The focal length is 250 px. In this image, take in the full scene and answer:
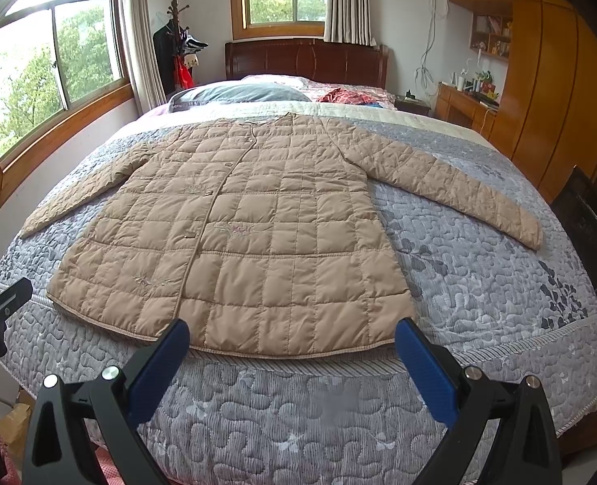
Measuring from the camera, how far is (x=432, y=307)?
24.5 cm

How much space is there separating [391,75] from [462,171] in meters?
2.618

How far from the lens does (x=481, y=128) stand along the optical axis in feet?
5.304

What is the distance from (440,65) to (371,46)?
2.871ft

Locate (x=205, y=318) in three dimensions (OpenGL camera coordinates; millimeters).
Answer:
(-91, -74, -224)

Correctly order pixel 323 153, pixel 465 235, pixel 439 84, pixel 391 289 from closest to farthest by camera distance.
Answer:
1. pixel 391 289
2. pixel 465 235
3. pixel 323 153
4. pixel 439 84

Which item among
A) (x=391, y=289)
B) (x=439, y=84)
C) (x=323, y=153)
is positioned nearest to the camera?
(x=391, y=289)

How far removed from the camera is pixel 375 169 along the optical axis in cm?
40.4

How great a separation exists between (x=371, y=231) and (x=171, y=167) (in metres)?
0.377

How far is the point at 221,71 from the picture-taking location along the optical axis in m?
2.232

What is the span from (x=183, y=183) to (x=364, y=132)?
0.399 metres

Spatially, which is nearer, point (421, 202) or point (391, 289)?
point (391, 289)

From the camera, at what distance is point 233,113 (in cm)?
69.9

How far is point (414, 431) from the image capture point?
0.518 feet

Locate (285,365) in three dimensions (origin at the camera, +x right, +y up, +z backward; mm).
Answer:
(-12, -112, -209)

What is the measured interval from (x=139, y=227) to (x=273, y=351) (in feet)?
0.854

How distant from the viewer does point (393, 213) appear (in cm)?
34.6

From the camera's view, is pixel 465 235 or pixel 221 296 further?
pixel 465 235

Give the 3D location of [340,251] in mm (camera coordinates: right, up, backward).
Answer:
(48, -10, -279)

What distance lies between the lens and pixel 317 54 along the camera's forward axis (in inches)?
82.23

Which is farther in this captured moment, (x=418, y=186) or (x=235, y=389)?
(x=418, y=186)

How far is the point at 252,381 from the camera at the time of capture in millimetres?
197

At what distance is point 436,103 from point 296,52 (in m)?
1.717
